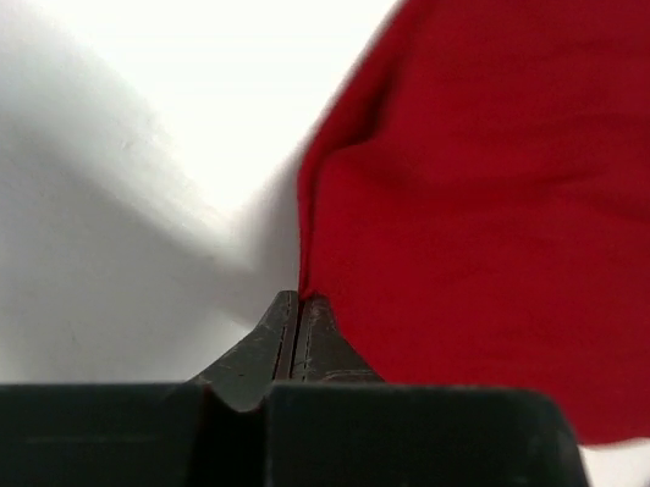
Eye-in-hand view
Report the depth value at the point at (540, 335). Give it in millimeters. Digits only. 245
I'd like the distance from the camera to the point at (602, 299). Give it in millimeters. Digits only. 252
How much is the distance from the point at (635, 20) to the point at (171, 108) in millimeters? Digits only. 191
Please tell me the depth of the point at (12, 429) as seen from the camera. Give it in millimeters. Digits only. 32
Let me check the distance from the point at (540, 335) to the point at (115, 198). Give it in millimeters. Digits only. 210
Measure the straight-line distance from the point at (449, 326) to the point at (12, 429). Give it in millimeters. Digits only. 210
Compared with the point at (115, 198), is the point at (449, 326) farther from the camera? Yes
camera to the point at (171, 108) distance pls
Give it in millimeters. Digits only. 155
